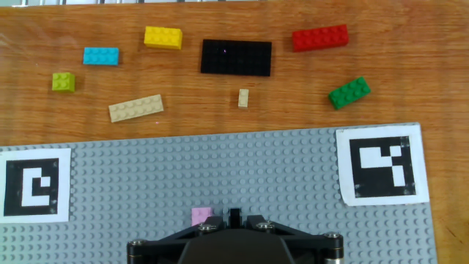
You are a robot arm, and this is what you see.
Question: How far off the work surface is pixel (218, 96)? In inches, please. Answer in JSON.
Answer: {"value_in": 0.0}

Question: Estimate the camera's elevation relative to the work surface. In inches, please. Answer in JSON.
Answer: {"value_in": 11.7}

